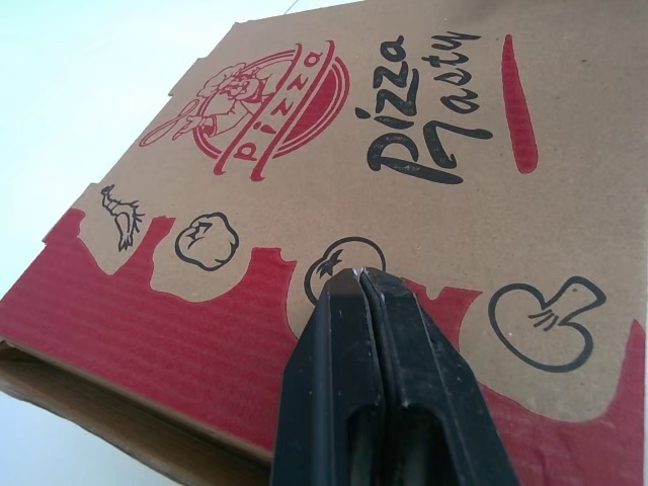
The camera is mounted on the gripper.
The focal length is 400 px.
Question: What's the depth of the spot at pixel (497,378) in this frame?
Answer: 83mm.

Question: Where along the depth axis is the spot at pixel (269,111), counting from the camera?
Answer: 159mm.

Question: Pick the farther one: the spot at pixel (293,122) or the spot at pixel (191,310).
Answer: The spot at pixel (293,122).

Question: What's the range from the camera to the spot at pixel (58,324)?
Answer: 125mm.

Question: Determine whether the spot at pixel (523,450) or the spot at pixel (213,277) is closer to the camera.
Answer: The spot at pixel (523,450).

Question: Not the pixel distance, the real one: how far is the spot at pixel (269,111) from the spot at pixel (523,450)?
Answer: 138mm.

